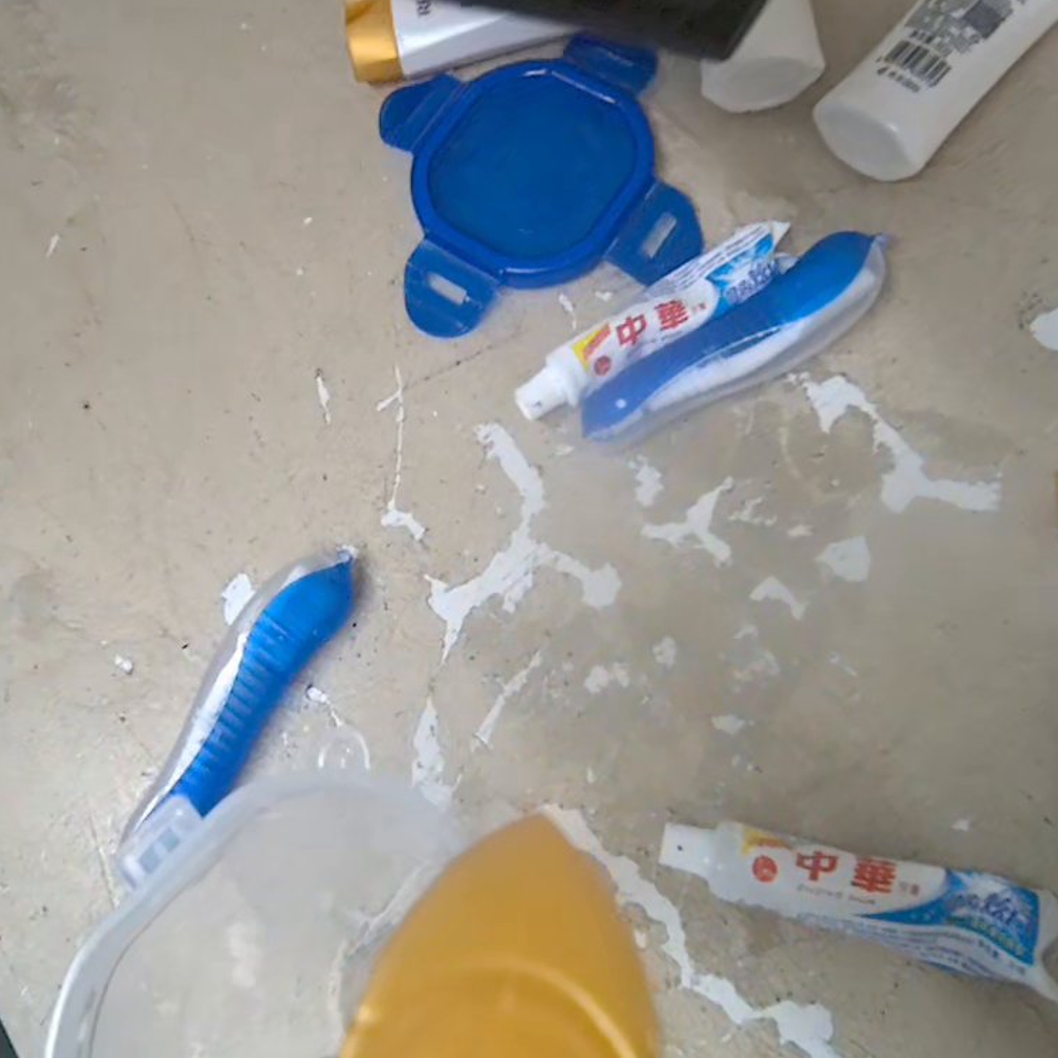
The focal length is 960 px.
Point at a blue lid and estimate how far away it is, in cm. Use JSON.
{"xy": [542, 199], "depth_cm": 33.3}
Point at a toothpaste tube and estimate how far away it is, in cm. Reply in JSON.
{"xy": [960, 922], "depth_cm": 24.2}
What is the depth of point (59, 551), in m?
0.335
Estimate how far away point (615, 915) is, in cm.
8.0
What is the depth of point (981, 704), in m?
0.268
